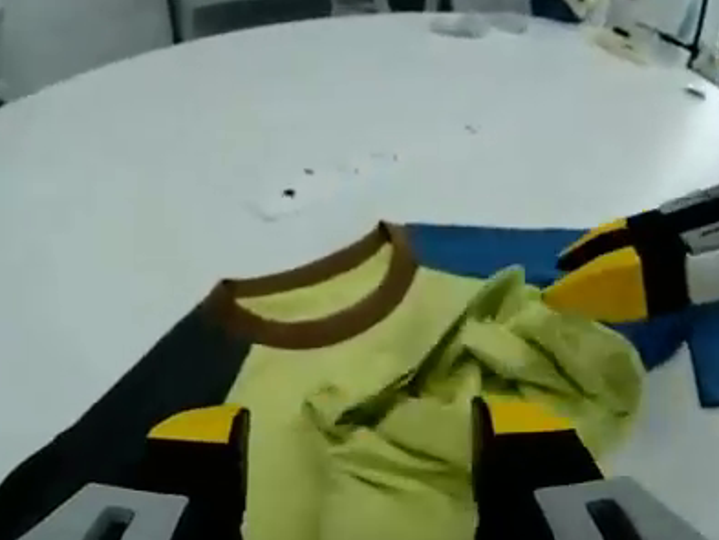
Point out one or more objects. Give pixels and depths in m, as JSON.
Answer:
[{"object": "garment", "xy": [386, 429], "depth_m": 0.165}, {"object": "white counter", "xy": [130, 172], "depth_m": 0.329}]

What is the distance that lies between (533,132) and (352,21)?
0.574 m

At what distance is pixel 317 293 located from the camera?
0.242 m

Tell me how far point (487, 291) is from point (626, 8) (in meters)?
5.033

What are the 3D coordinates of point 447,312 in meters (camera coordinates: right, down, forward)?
(0.054, 0.027, 0.237)

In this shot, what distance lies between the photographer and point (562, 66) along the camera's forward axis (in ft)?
2.153

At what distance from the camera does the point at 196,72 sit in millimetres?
514

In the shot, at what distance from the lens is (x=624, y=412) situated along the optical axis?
181 mm

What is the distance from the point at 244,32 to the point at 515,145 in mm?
624

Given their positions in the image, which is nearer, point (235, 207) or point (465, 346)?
point (465, 346)

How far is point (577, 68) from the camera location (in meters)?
0.669

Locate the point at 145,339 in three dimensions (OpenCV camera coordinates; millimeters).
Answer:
(-132, 46, 214)

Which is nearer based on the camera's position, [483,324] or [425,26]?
[483,324]

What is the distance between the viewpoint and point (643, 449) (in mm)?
172

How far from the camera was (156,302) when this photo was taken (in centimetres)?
23.3

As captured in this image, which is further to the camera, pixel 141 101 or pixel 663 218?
pixel 141 101

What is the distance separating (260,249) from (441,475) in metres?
0.190

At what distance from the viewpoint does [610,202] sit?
13.22 inches
